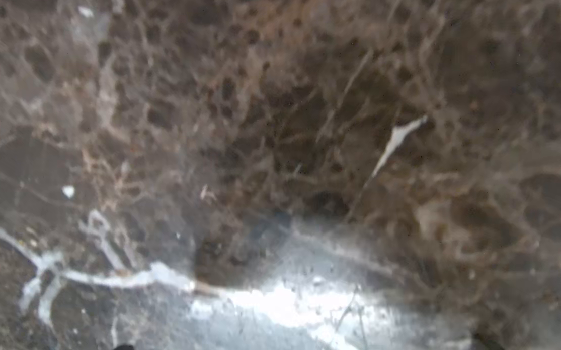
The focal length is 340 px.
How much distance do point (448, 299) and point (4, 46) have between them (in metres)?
0.145

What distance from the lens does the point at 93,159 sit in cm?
10.9

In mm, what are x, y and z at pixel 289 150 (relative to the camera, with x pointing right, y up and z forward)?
(3, 6, 91)

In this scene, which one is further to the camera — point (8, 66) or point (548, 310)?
point (8, 66)

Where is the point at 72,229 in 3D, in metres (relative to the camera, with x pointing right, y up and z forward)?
(-0.069, -0.017, 0.118)

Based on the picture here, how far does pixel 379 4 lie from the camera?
0.076 m

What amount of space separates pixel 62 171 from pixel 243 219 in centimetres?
6.1

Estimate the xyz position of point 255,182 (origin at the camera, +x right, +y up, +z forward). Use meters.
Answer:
(-0.007, -0.002, 0.097)

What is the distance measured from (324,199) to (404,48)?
4.1 cm

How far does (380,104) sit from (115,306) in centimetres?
10.9

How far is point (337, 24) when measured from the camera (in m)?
0.080

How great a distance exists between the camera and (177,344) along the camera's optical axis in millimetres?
121

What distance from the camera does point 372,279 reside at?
3.77 inches

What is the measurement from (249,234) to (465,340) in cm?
6.8

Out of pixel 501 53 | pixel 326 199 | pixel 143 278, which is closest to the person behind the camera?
pixel 501 53

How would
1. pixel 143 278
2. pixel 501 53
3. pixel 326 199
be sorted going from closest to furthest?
pixel 501 53 → pixel 326 199 → pixel 143 278

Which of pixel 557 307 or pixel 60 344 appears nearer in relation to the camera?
pixel 557 307

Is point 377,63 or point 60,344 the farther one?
point 60,344

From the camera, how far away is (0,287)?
135 mm

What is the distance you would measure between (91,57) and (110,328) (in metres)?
0.087

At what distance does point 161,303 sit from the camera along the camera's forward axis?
0.118m

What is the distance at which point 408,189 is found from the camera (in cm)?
8.6

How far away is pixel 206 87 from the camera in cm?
9.3
